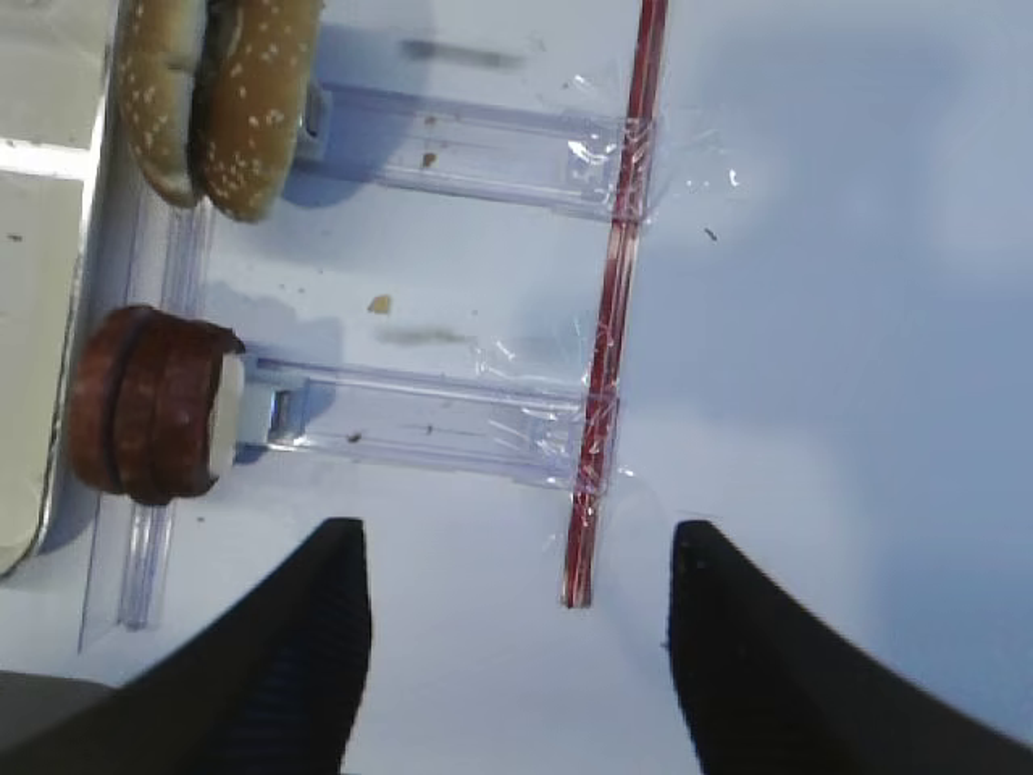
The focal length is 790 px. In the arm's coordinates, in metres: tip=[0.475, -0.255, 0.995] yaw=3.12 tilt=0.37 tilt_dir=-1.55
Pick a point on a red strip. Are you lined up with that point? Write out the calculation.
Red strip: at (601, 420)
Spot straight below the gripper: (522, 422)
Offset right in the picture ≈ 0.031 m
Offset up in the picture ≈ 0.001 m
Picture right, in the arm's axes = (cos(yaw), sin(yaw)) = (cos(3.12), sin(3.12)) = (-1.000, 0.022)
Picture up, in the arm's axes = (-sin(yaw), cos(yaw)) = (-0.022, -1.000)
Move = offset right * picture right + offset up * picture up = 0.031 * (-1.000, 0.022) + 0.001 * (-0.022, -1.000) = (-0.031, 0.000) m
New position = tip + move = (0.475, -0.255) + (-0.031, 0.000) = (0.444, -0.255) m
Length of the move = sqrt((-0.031)^2 + 0.000^2) = 0.031 m
Lined up (within 0.02 m)? 0.031 >= 0.02, so no
